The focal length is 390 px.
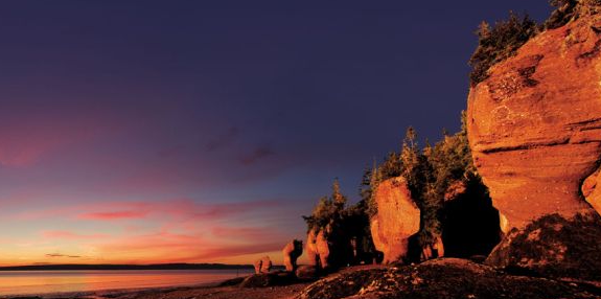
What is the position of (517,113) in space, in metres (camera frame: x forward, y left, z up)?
(26.14, -13.73, 2.29)

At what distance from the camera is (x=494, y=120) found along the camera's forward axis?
1071 inches

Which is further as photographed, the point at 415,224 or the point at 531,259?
the point at 415,224

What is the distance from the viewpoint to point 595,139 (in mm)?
24196

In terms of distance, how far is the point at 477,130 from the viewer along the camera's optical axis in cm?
2871

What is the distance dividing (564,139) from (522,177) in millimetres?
3505

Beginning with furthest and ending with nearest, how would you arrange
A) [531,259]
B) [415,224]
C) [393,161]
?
[393,161], [415,224], [531,259]

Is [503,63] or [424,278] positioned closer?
[424,278]

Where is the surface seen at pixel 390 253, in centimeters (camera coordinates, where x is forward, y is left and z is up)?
(5001, -1110, -1314)

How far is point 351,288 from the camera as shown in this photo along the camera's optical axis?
69.3 feet

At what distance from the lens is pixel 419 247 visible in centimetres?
4987

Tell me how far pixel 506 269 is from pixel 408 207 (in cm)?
2515

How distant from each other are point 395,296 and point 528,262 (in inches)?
409

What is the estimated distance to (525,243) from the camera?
24.3m

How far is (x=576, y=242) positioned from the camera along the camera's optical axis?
2261 cm

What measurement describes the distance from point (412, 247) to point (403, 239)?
1759 mm

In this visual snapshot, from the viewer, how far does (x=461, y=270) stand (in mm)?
20146

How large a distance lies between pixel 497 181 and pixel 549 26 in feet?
37.9

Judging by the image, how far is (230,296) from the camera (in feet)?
114

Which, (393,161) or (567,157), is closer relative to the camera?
(567,157)

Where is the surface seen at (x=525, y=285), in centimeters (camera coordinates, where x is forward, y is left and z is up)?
(1756, -956, -587)

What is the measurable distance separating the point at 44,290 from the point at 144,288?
18.2 meters

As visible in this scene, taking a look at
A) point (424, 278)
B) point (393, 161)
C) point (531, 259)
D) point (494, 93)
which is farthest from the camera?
point (393, 161)
